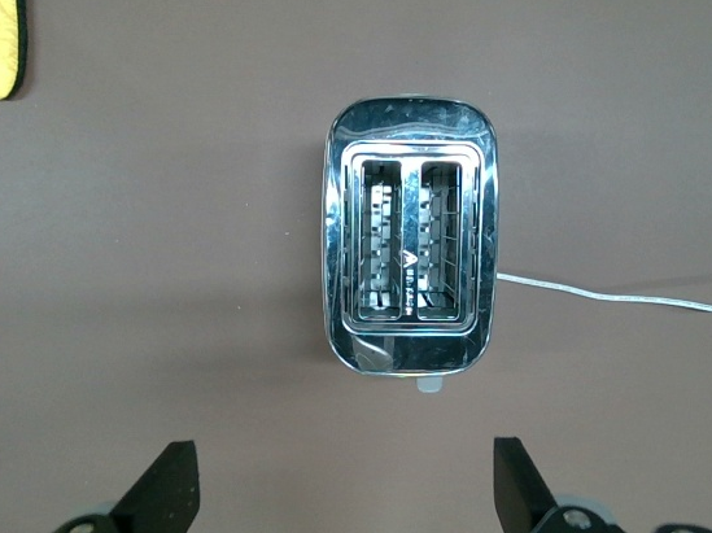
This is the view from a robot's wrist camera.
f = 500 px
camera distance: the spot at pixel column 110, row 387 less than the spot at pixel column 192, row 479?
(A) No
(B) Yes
A
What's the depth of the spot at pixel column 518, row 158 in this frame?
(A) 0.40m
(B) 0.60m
B
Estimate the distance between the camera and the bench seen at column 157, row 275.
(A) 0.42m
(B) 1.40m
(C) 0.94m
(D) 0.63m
D
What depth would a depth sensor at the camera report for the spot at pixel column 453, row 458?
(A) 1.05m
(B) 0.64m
B
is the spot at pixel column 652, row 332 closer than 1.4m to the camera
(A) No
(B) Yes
B
